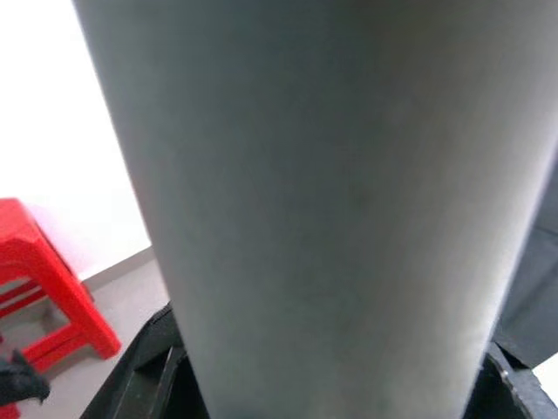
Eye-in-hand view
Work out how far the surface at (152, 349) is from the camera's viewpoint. Somewhere near 6.7 cm.
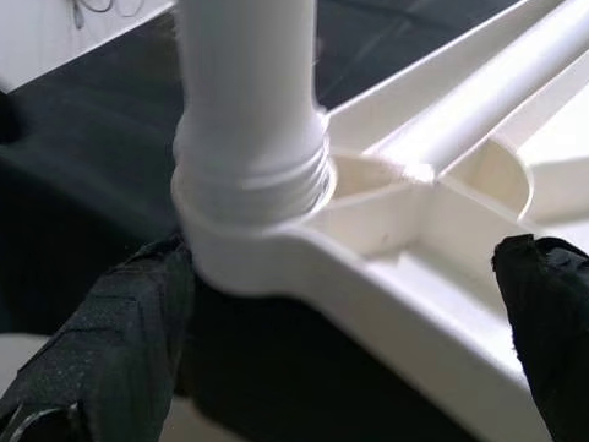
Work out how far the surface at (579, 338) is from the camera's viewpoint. Somewhere near 7.4 cm.
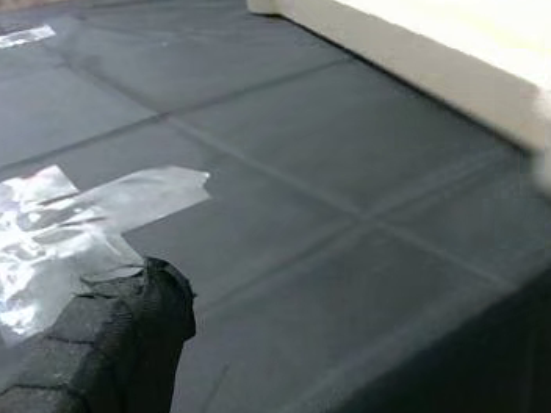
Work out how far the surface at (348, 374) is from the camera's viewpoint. Somewhere near 19.1 cm.
